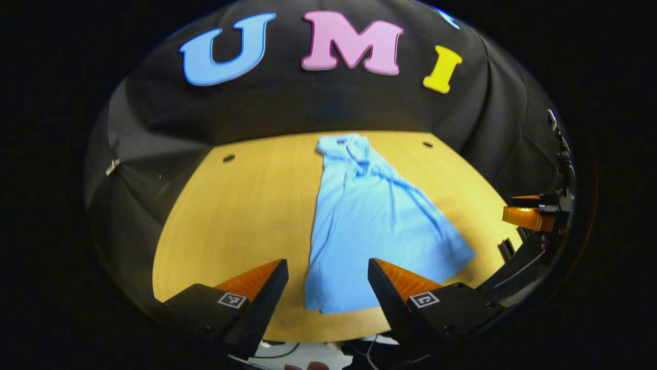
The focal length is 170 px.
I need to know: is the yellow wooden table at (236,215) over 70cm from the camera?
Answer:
Nope.
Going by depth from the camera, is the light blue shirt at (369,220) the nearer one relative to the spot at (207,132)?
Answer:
Yep.
